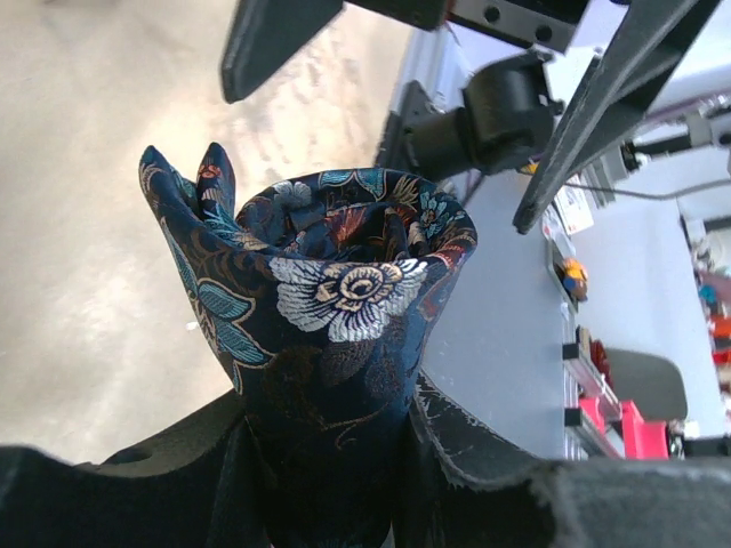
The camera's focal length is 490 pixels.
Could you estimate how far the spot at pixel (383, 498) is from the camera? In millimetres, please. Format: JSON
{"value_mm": 108}

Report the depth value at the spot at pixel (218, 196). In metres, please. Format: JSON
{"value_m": 0.093}

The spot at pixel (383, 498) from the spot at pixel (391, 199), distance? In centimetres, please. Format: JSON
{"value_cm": 6.7}

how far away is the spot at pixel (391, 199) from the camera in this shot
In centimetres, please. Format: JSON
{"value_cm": 11.5}

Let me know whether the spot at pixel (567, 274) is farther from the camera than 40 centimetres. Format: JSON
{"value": true}

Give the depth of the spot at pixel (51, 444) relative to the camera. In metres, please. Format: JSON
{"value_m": 0.202}

